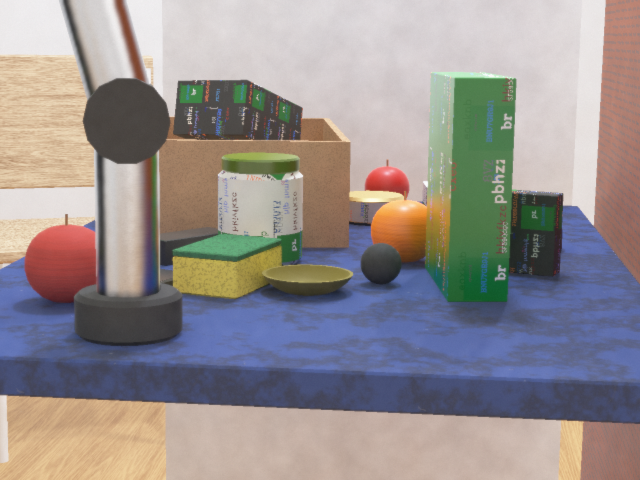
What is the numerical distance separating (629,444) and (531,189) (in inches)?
24.54

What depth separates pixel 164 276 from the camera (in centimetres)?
114.0

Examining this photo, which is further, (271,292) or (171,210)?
(171,210)

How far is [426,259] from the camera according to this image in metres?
1.23

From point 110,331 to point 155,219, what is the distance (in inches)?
3.67

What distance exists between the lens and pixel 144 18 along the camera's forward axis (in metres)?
4.01

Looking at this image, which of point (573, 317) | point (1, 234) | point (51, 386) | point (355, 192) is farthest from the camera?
point (1, 234)

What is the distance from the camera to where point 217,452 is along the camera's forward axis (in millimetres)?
2030

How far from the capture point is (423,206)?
1259mm

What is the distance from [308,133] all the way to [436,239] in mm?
581

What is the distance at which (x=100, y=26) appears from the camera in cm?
88.7

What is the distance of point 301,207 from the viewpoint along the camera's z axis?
1.25 meters

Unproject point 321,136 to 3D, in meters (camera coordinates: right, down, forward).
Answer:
(0.002, -0.147, 1.705)

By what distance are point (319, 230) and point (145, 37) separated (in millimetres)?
2813

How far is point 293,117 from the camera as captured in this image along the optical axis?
1551mm

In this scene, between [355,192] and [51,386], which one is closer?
[51,386]

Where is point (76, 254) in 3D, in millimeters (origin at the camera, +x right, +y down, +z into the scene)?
(-209, 12, 1028)
